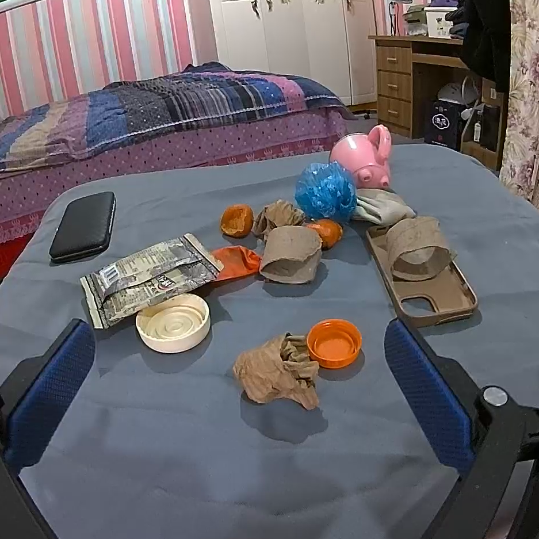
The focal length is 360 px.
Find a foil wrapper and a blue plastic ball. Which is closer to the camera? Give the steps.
Foil wrapper: pixel (148, 275), depth ≈ 31.9 cm
Blue plastic ball: pixel (325, 192), depth ≈ 36.8 cm
Depths: 31.9 < 36.8
Closer to the camera: foil wrapper
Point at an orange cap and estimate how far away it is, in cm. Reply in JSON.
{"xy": [334, 343], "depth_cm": 25.0}
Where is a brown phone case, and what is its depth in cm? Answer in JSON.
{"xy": [425, 286], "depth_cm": 28.8}
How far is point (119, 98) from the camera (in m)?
1.687
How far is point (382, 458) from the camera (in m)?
0.165
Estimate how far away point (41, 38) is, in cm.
241.8
